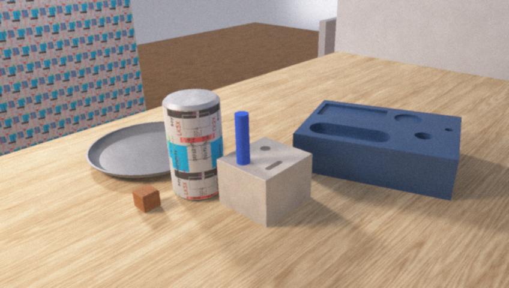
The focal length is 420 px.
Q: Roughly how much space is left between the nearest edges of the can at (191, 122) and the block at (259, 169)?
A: 1 cm
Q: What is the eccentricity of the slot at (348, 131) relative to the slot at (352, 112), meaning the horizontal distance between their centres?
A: 7 cm
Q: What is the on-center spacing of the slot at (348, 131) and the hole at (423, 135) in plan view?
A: 9 cm
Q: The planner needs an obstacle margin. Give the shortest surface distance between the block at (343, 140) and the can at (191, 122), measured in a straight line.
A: 10 cm
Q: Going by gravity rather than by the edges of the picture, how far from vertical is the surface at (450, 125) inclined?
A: 90°
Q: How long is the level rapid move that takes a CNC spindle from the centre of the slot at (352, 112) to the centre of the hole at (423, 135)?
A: 11 cm
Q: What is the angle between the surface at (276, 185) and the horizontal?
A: 90°
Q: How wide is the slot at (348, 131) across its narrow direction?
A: 4 cm
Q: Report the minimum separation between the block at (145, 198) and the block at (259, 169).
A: 7 cm
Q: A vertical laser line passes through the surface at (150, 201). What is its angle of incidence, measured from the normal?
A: 90°
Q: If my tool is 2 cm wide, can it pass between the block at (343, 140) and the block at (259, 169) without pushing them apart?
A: Yes
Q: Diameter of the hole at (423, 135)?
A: 2 cm
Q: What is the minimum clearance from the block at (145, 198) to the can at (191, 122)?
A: 2 cm
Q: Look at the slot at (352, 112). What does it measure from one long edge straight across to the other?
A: 5 cm
